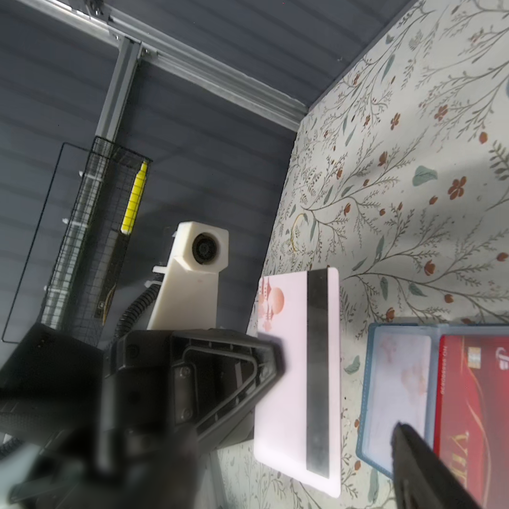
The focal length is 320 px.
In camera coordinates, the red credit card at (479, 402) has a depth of 0.173 m.
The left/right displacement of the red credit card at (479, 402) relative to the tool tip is 0.101 m right.
